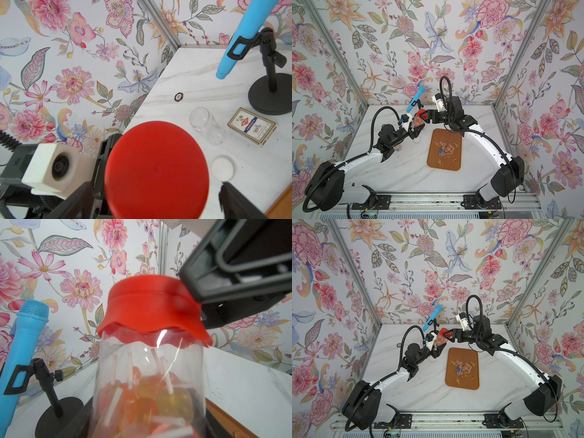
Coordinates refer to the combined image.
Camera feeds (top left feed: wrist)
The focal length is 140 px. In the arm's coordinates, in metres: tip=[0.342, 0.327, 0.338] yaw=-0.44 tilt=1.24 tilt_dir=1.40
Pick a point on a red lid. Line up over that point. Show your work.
Red lid: pixel (156, 180)
Going straight down, the gripper lands at: (157, 192)
Gap right in the picture ~ 0.009 m
Gap up in the picture ~ 0.003 m
Picture right, in the arm's axes = (cos(yaw), sin(yaw)) = (cos(-0.44), sin(-0.44)) = (0.905, -0.426)
Picture up, in the arm's axes = (-sin(yaw), cos(yaw)) = (0.426, 0.905)
Move = gap right * picture right + gap up * picture up = 0.009 * (0.905, -0.426) + 0.003 * (0.426, 0.905) = (0.009, -0.001) m
Goal = tip + move = (0.342, 0.327) + (0.009, -0.001) = (0.351, 0.326) m
Distance to move = sqrt(0.009**2 + (-0.001)**2) = 0.009 m
Already lined up (within 0.02 m)? 0.009 < 0.02, so yes
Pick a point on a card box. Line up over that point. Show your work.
Card box: pixel (251, 126)
Going straight down, the gripper lands at: (157, 192)
Gap right in the picture ~ 0.070 m
Gap up in the picture ~ 0.181 m
Picture right, in the arm's axes = (cos(yaw), sin(yaw)) = (cos(-0.44), sin(-0.44)) = (0.905, -0.426)
Picture up, in the arm's axes = (-sin(yaw), cos(yaw)) = (0.426, 0.905)
Move = gap right * picture right + gap up * picture up = 0.070 * (0.905, -0.426) + 0.181 * (0.426, 0.905) = (0.140, 0.134) m
Goal = tip + move = (0.342, 0.327) + (0.140, 0.134) = (0.482, 0.461) m
Distance to move = sqrt(0.140**2 + 0.134**2) = 0.194 m
Already lined up (within 0.02 m)? 0.194 >= 0.02, so no
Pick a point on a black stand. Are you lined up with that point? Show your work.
Black stand: pixel (276, 94)
Going straight down, the gripper lands at: (157, 192)
Gap right in the picture ~ 0.147 m
Gap up in the picture ~ 0.239 m
Picture right, in the arm's axes = (cos(yaw), sin(yaw)) = (cos(-0.44), sin(-0.44)) = (0.905, -0.426)
Picture up, in the arm's axes = (-sin(yaw), cos(yaw)) = (0.426, 0.905)
Move = gap right * picture right + gap up * picture up = 0.147 * (0.905, -0.426) + 0.239 * (0.426, 0.905) = (0.235, 0.154) m
Goal = tip + move = (0.342, 0.327) + (0.235, 0.154) = (0.577, 0.481) m
Distance to move = sqrt(0.235**2 + 0.154**2) = 0.281 m
Lined up (within 0.02 m)? 0.281 >= 0.02, so no
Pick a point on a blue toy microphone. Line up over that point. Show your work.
Blue toy microphone: pixel (242, 31)
Going straight down, the gripper lands at: (157, 192)
Gap right in the picture ~ 0.114 m
Gap up in the picture ~ 0.239 m
Picture right, in the arm's axes = (cos(yaw), sin(yaw)) = (cos(-0.44), sin(-0.44)) = (0.905, -0.426)
Picture up, in the arm's axes = (-sin(yaw), cos(yaw)) = (0.426, 0.905)
Move = gap right * picture right + gap up * picture up = 0.114 * (0.905, -0.426) + 0.239 * (0.426, 0.905) = (0.205, 0.168) m
Goal = tip + move = (0.342, 0.327) + (0.205, 0.168) = (0.547, 0.495) m
Distance to move = sqrt(0.205**2 + 0.168**2) = 0.265 m
Already lined up (within 0.02 m)? 0.265 >= 0.02, so no
